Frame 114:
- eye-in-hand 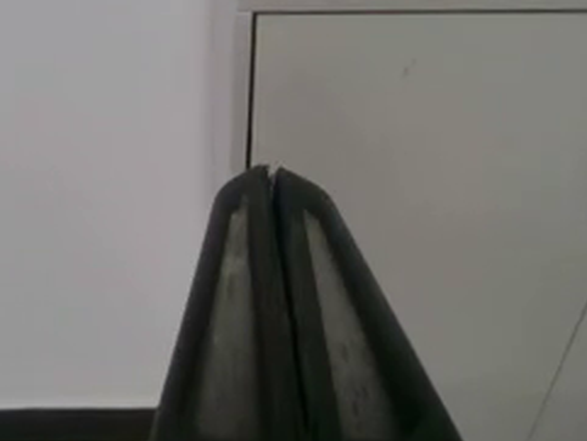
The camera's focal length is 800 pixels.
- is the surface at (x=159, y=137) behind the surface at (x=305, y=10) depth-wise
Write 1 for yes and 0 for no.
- 1
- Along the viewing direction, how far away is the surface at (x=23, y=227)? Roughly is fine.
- 0.72 m.
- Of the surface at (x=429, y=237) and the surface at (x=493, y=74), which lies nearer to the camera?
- The surface at (x=493, y=74).
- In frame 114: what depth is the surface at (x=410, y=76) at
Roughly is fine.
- 0.40 m.
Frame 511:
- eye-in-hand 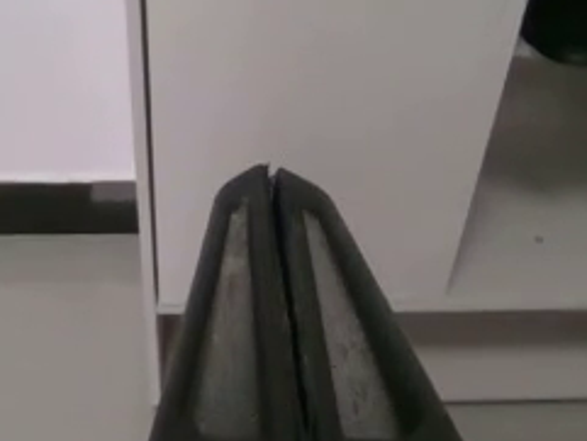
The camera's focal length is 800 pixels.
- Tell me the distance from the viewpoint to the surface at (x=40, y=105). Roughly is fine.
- 0.71 m.
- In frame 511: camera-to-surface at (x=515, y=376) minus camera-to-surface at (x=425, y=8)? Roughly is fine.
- 0.26 m.
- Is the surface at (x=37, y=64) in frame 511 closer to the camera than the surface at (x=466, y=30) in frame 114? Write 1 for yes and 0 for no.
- 0
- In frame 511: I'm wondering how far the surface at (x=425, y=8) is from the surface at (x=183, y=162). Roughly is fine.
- 0.17 m.
